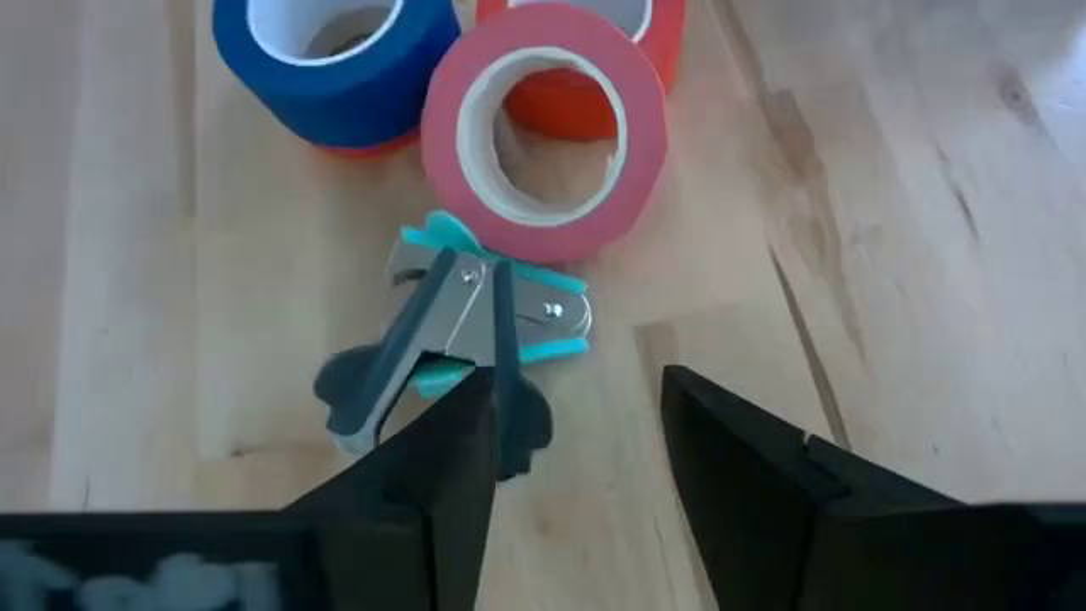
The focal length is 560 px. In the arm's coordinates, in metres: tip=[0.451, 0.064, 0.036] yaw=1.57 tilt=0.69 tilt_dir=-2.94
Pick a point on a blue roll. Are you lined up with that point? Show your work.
Blue roll: at (345, 95)
Where the gripper would land if lowered vertically: (606, 423)
Gap right in the picture: about -0.059 m
Gap up in the picture: about 0.075 m
Picture right, in the arm's axes = (cos(yaw), sin(yaw)) = (cos(1.57), sin(1.57)) = (0.001, 1.000)
Picture up, in the arm's axes = (-sin(yaw), cos(yaw)) = (-1.000, 0.001)
Move = gap right * picture right + gap up * picture up = -0.059 * (0.001, 1.000) + 0.075 * (-1.000, 0.001) = (-0.075, -0.059) m
Goal = tip + move = (0.451, 0.064) + (-0.075, -0.059) = (0.376, 0.005) m
Distance to move = sqrt((-0.075)^2 + (-0.059)^2) = 0.095 m
Lined up (within 0.02 m)? 0.095 >= 0.02, so no
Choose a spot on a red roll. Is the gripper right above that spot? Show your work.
Red roll: at (555, 104)
Where the gripper would land if lowered vertically: (606, 423)
Gap right in the picture: about -0.010 m
Gap up in the picture: about 0.088 m
Picture right, in the arm's axes = (cos(yaw), sin(yaw)) = (cos(1.57), sin(1.57)) = (0.001, 1.000)
Picture up, in the arm's axes = (-sin(yaw), cos(yaw)) = (-1.000, 0.001)
Move = gap right * picture right + gap up * picture up = -0.010 * (0.001, 1.000) + 0.088 * (-1.000, 0.001) = (-0.088, -0.010) m
Goal = tip + move = (0.451, 0.064) + (-0.088, -0.010) = (0.363, 0.054) m
Distance to move = sqrt((-0.088)^2 + (-0.010)^2) = 0.089 m
Lined up (within 0.02 m)? 0.089 >= 0.02, so no
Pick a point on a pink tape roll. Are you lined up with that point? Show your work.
Pink tape roll: at (545, 36)
Where the gripper would land if lowered vertically: (606, 423)
Gap right in the picture: about -0.009 m
Gap up in the picture: about 0.084 m
Picture right, in the arm's axes = (cos(yaw), sin(yaw)) = (cos(1.57), sin(1.57)) = (0.001, 1.000)
Picture up, in the arm's axes = (-sin(yaw), cos(yaw)) = (-1.000, 0.001)
Move = gap right * picture right + gap up * picture up = -0.009 * (0.001, 1.000) + 0.084 * (-1.000, 0.001) = (-0.084, -0.009) m
Goal = tip + move = (0.451, 0.064) + (-0.084, -0.009) = (0.367, 0.055) m
Distance to move = sqrt((-0.084)^2 + (-0.009)^2) = 0.084 m
Lined up (within 0.02 m)? 0.084 >= 0.02, so no
